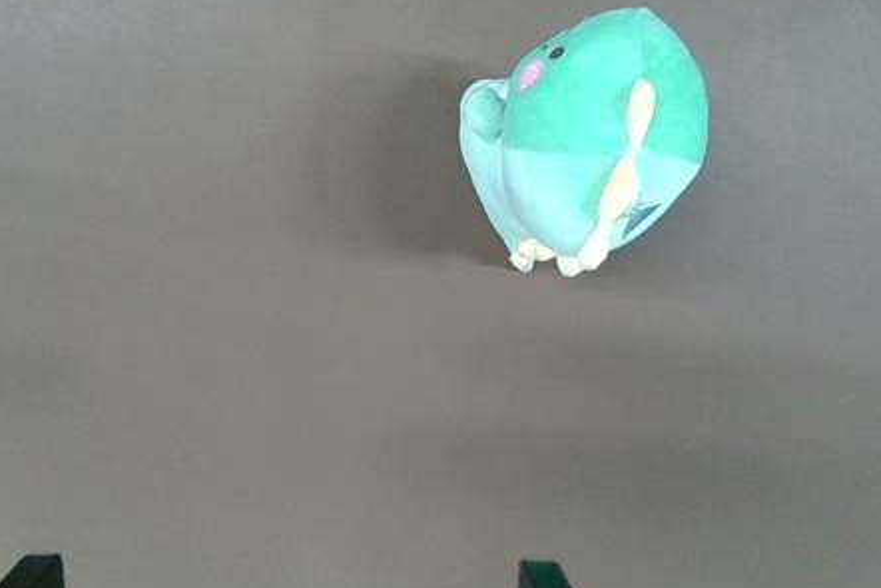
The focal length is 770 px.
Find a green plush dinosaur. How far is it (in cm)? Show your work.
Position in the image: (581, 146)
Edge pixels: (536, 49), (643, 229)
Span in the image = √((643 - 536)² + (229 - 49)²) = 209 px
Real span ≈ 10.7 cm
Depth = focal length × real span / span in the image = 770 × 10.7 / 209 = 39.4 cm
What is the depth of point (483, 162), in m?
0.49
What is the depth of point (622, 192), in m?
0.37
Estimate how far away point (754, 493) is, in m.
0.59
